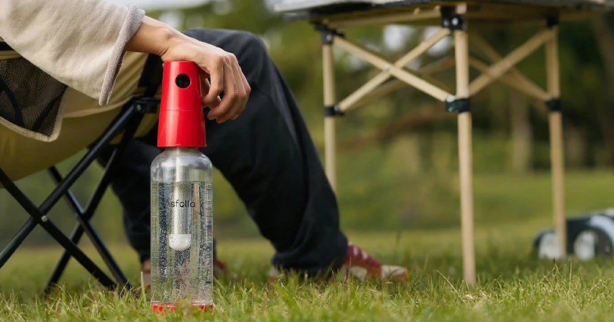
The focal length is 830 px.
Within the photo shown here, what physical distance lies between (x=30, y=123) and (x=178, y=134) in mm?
440

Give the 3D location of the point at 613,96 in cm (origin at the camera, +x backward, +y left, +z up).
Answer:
(-1156, -425, 89)

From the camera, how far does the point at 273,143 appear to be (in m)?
1.87

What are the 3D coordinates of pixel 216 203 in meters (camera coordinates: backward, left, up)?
(-8.06, 0.88, -0.42)

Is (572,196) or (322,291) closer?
(322,291)

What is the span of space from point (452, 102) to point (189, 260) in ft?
3.20

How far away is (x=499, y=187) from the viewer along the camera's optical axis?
27.6 feet

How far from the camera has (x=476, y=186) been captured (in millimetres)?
8718

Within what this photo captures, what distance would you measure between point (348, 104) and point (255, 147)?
0.74 metres

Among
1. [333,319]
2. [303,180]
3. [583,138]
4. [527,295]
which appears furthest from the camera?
[583,138]

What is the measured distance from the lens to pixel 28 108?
1736 mm

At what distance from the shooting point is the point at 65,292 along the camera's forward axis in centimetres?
197

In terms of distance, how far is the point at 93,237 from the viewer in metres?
1.91

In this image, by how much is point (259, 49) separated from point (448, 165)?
782 cm

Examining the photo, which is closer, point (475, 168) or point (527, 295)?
point (527, 295)

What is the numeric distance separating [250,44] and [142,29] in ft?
1.34

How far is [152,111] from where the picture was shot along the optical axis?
180 centimetres

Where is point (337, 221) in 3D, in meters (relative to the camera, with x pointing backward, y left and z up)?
(-2.00, -0.07, -0.14)

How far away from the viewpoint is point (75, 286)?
2237mm

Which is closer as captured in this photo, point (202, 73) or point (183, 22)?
point (202, 73)

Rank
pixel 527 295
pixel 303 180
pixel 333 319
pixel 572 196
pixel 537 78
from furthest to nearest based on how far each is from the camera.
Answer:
pixel 537 78
pixel 572 196
pixel 303 180
pixel 527 295
pixel 333 319

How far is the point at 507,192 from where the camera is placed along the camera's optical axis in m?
8.21

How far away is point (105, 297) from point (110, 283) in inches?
5.9
